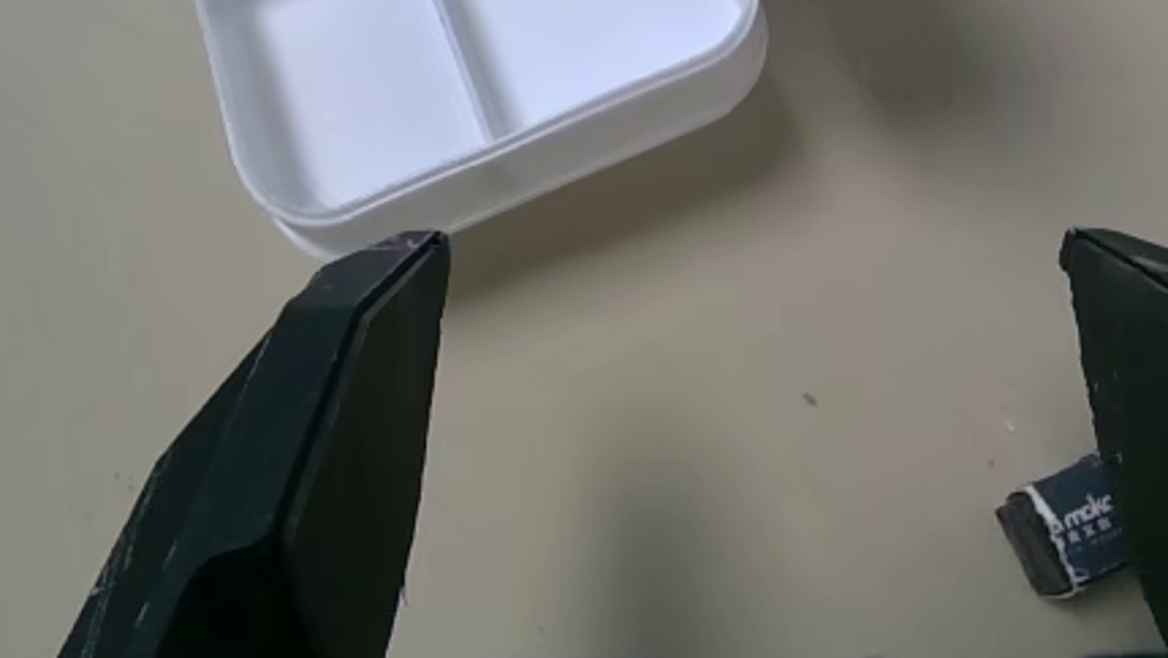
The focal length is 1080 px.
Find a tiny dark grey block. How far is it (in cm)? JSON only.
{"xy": [1068, 531], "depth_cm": 14.7}
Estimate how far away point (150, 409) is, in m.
0.173
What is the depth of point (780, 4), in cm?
20.4
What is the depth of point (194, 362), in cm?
17.7
